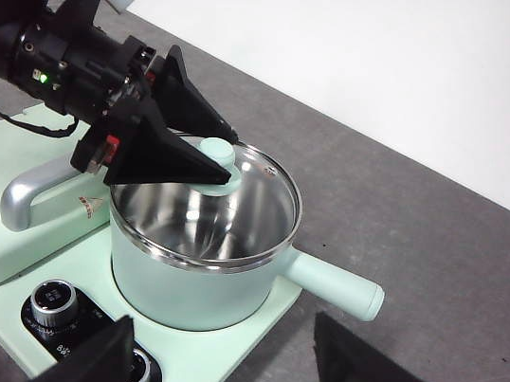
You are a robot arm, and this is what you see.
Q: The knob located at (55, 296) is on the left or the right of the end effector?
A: Left, judging by the image.
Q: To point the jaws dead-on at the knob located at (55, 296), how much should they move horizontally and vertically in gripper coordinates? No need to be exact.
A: Go 5 in left and 4 in down.
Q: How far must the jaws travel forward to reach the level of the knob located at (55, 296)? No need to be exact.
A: I'd say 7 in.
